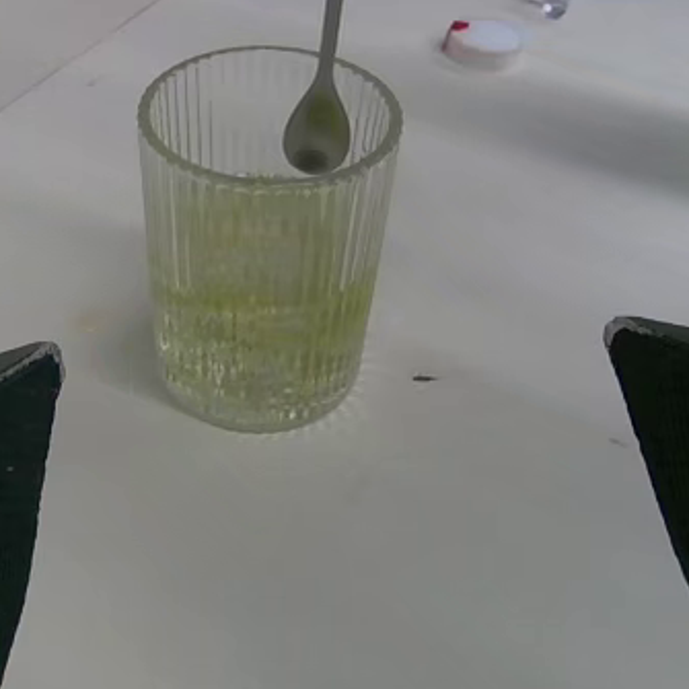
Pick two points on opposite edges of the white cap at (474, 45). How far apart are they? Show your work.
Actual span ≈ 4.1 cm
Edge pixels: (443, 45), (523, 45)
Span in pixels = 523 - 443 = 80 px
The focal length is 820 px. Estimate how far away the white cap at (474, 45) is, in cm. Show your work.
Distance = focal length * actual span / span in pixels = 820 * 4.1 / 80 = 42.0 cm
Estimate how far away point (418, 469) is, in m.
0.240
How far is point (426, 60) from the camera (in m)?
0.421
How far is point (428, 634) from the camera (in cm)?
20.2
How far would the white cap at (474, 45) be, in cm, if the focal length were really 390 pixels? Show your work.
Distance = focal length * actual span / span in pixels = 390 * 4.1 / 80 = 20.0 cm
